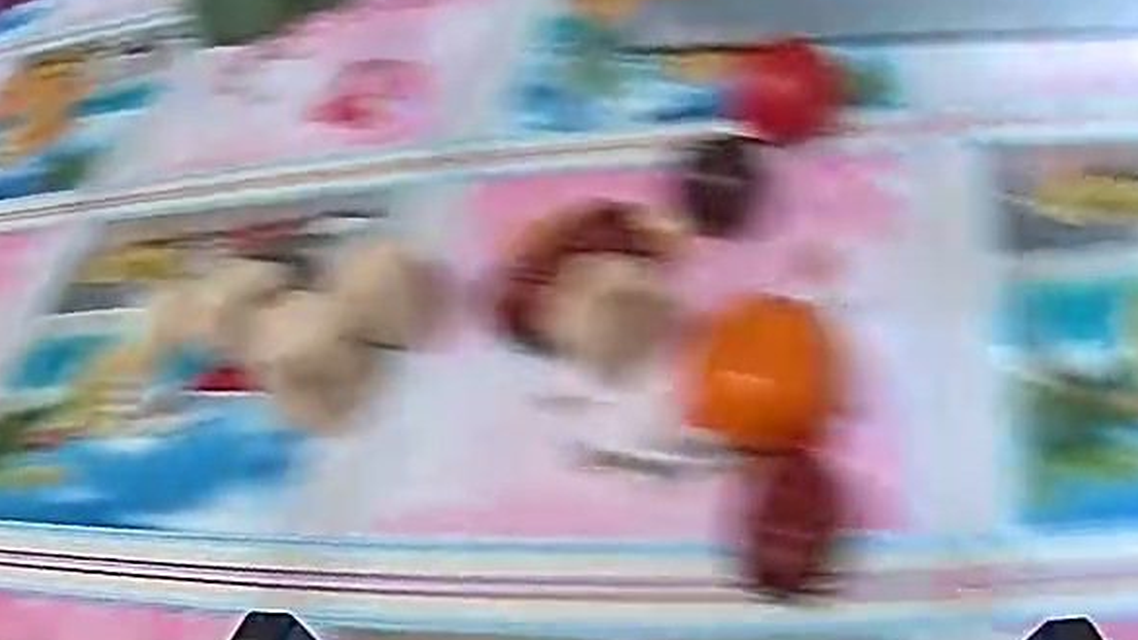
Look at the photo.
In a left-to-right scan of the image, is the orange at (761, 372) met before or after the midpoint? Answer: After
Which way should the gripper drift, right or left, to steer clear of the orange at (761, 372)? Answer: Left
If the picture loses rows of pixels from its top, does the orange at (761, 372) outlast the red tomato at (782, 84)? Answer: Yes
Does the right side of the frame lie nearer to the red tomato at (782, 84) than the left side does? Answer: Yes
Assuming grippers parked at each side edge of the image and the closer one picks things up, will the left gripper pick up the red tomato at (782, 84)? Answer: No
